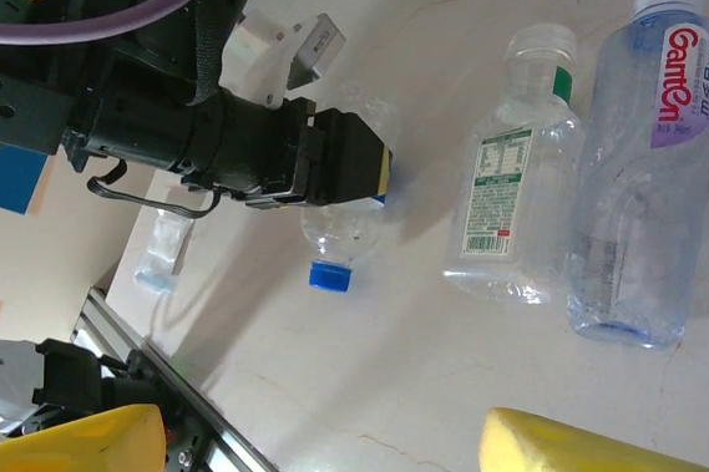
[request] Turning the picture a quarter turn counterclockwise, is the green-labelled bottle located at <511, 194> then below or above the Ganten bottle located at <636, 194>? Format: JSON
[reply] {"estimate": "below"}
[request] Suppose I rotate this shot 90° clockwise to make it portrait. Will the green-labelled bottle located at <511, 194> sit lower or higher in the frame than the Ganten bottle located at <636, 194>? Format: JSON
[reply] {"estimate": "higher"}
